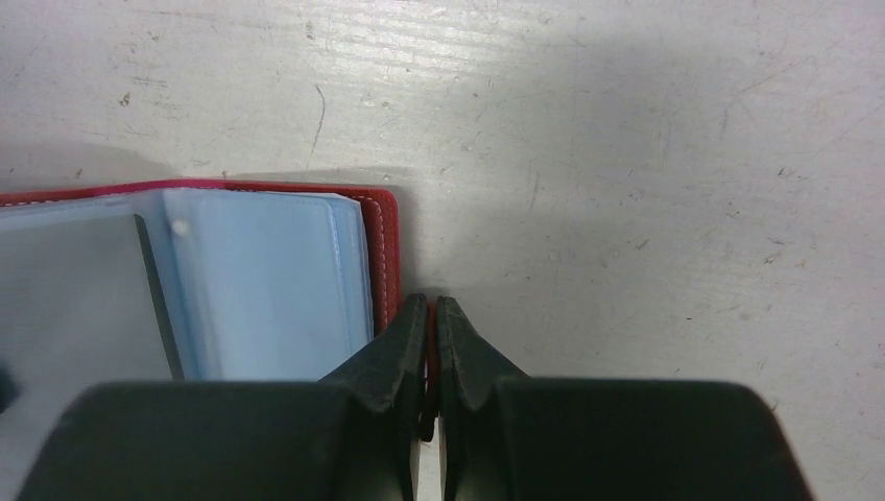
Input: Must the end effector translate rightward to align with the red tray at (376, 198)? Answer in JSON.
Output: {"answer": false}
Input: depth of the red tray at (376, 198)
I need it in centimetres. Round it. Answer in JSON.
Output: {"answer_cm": 14}
